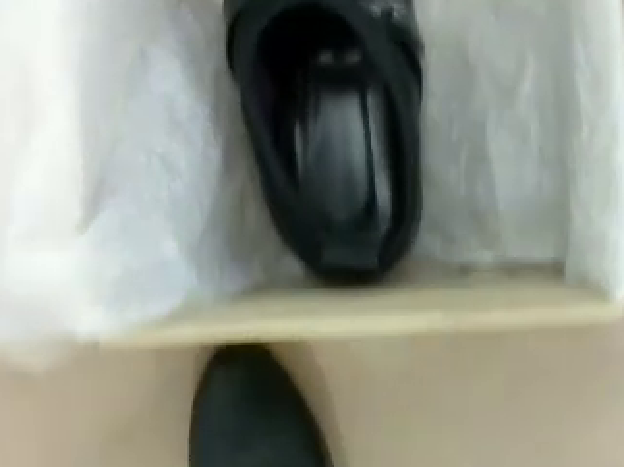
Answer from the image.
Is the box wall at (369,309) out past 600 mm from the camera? no
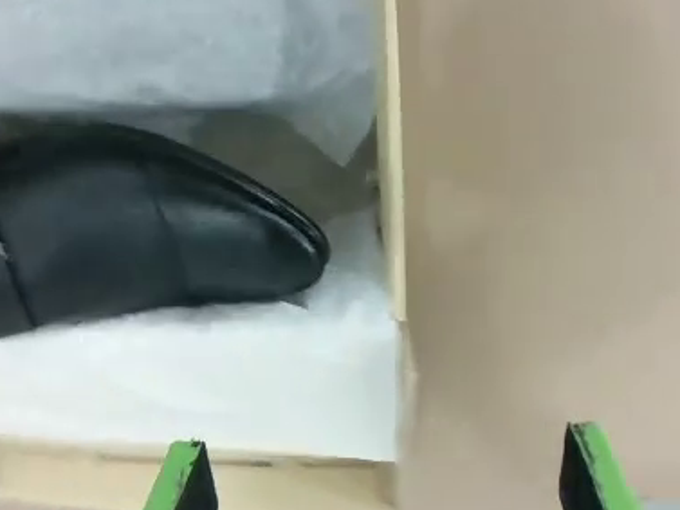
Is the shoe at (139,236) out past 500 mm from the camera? no
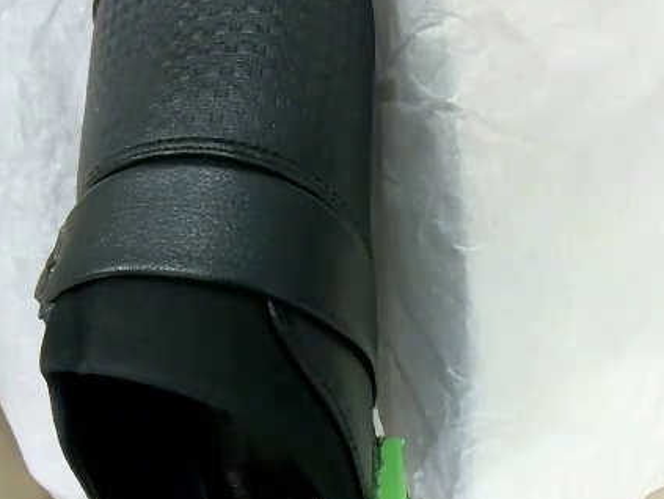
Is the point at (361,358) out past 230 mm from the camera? no
